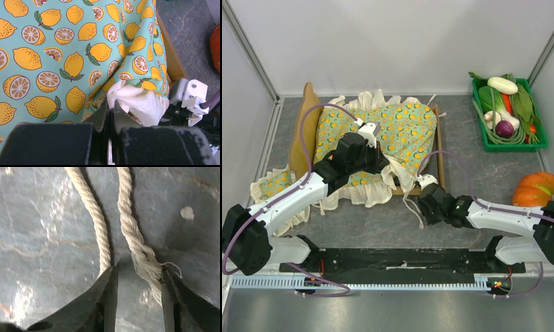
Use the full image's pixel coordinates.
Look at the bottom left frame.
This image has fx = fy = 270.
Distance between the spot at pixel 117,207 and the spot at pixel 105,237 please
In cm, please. 1.7 centimeters
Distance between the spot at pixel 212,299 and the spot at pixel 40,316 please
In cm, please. 10.7 centimeters
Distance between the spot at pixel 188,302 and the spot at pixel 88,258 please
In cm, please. 7.7 centimeters
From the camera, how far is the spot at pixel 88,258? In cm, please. 15.9 centimeters
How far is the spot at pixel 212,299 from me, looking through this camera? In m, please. 0.149 meters
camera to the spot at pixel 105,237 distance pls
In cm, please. 15.0 centimeters
